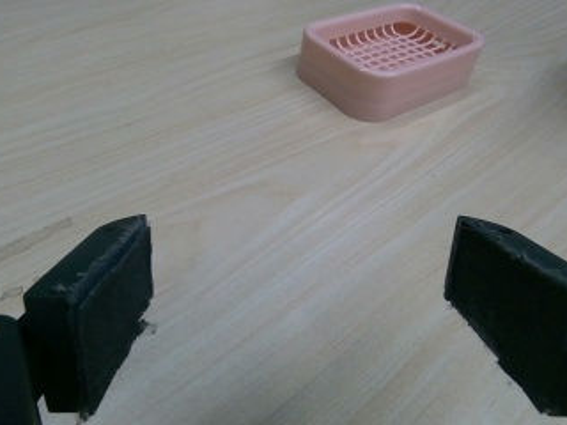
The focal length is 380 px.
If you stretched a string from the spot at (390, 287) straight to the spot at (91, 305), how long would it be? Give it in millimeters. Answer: Approx. 142 mm.
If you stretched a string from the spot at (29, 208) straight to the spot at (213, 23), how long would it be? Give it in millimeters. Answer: Approx. 232 mm.
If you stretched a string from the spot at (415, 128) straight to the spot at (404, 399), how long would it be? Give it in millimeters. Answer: Approx. 177 mm.
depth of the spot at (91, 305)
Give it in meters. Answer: Approx. 0.065 m.
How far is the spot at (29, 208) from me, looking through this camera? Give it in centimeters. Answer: Approx. 18.4 cm.
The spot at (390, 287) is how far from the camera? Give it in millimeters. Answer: Approx. 179 mm.
